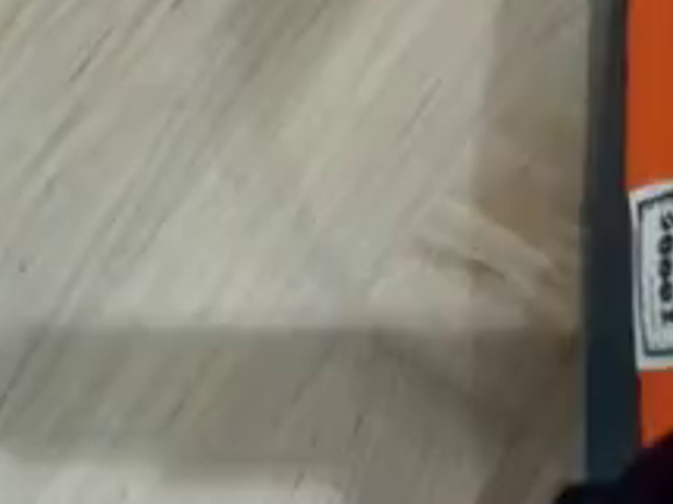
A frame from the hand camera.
How far back from the lens is the spot at pixel column 179, row 364? 25.5 centimeters
How far back from the lens is the spot at pixel column 198, row 464? 25.1 centimeters
How far back from the lens is the spot at pixel column 471, row 136? 26.7 centimeters
How far back from the lens is the spot at pixel column 142, row 252? 26.0 centimeters
How far back from the lens is the spot at pixel column 298, row 252? 26.1 centimeters
